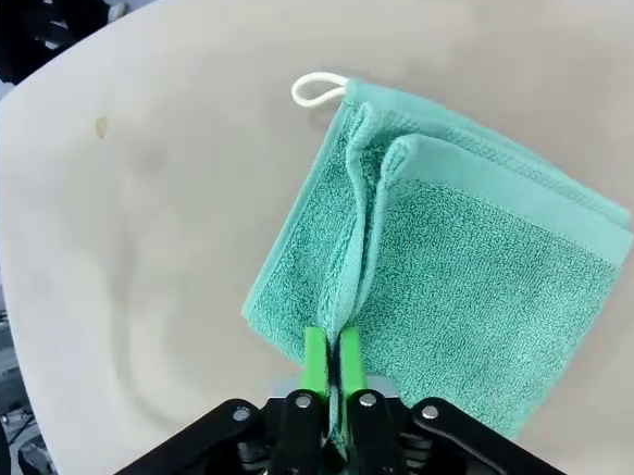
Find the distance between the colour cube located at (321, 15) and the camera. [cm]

Colour cube not visible

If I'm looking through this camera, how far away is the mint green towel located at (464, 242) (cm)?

18.8

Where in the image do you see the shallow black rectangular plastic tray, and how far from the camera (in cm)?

Not found

